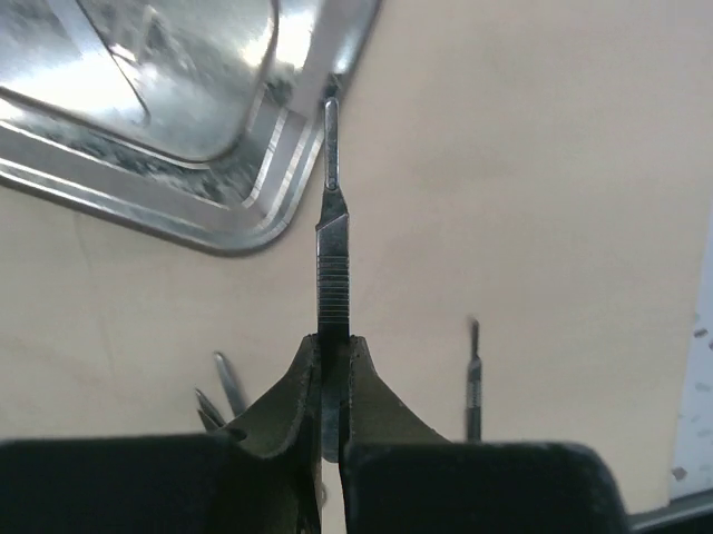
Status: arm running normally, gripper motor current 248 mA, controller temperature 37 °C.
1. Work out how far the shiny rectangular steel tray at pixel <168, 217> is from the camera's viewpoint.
8.3 inches or so.
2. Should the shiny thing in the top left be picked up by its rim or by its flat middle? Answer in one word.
Rim
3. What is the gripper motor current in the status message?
The gripper motor current is 248 mA.
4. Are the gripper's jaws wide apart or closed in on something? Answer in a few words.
Closed in on something
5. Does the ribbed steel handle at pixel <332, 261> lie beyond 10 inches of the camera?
Nope
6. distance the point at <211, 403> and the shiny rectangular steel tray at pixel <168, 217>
~4.4 inches
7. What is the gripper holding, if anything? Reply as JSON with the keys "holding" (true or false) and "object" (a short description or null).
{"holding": true, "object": "slim metal tool handle with ridges"}
